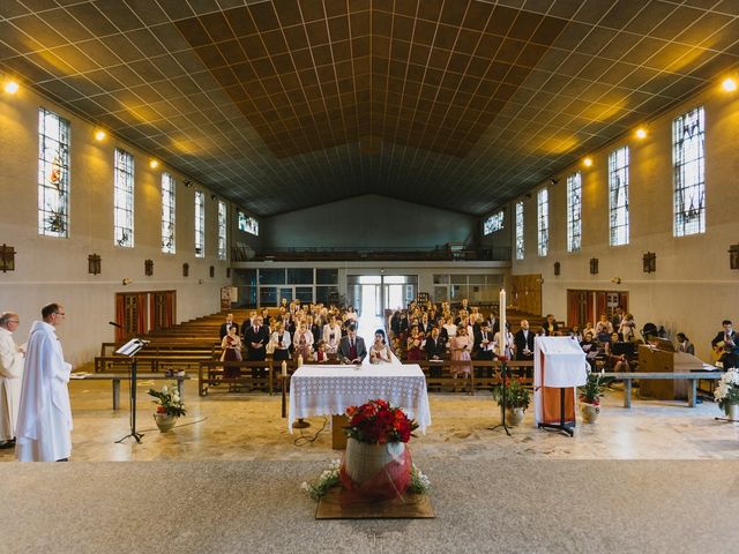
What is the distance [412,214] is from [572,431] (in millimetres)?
24304

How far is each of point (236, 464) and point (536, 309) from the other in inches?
728

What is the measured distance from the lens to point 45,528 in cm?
256

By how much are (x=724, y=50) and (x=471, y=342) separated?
20.9 ft

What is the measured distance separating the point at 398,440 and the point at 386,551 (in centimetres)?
60

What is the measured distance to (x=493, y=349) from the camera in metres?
9.18

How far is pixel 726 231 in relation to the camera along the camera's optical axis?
916 centimetres

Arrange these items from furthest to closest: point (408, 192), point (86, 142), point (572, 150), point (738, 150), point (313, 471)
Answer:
point (408, 192) → point (572, 150) → point (86, 142) → point (738, 150) → point (313, 471)

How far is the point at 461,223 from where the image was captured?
2966 centimetres

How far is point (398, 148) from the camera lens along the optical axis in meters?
19.2

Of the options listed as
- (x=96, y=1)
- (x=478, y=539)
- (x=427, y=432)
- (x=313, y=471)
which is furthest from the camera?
(x=96, y=1)

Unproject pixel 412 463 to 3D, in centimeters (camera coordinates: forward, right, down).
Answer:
(320, 27, 118)

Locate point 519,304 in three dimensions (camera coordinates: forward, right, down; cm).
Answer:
(2231, 663, 120)

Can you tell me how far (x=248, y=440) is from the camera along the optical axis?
5.94m

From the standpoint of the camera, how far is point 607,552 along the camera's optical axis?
231 centimetres

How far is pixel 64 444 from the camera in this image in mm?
4746

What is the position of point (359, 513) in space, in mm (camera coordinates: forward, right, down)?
(2654, -52, 1245)

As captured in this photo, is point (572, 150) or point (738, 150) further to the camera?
point (572, 150)

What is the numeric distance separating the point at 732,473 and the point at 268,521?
283cm

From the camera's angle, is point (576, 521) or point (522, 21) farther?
point (522, 21)

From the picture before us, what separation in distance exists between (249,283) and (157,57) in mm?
16631

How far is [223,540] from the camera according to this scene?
2420 mm

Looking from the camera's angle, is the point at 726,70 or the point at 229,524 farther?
the point at 726,70
